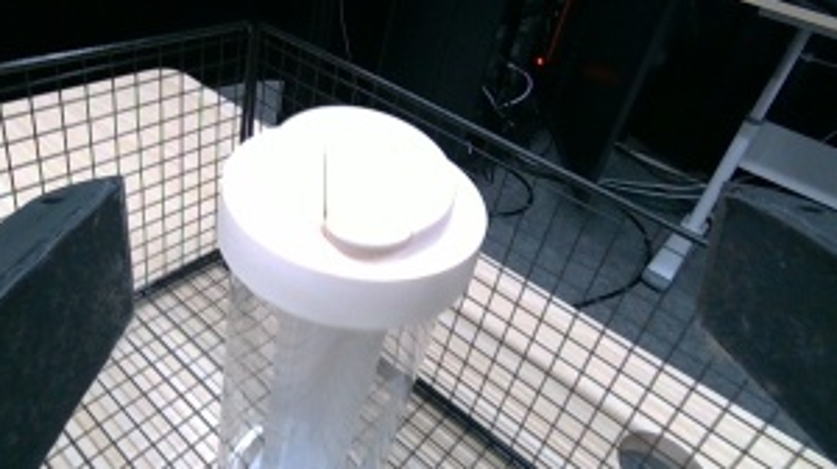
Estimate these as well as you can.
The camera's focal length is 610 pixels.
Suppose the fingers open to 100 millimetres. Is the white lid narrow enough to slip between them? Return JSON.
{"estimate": true}
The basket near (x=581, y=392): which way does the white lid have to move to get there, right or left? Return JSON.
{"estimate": "right"}
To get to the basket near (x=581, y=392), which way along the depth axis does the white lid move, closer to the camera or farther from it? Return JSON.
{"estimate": "farther"}
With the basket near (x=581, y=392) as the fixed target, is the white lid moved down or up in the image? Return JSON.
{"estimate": "down"}
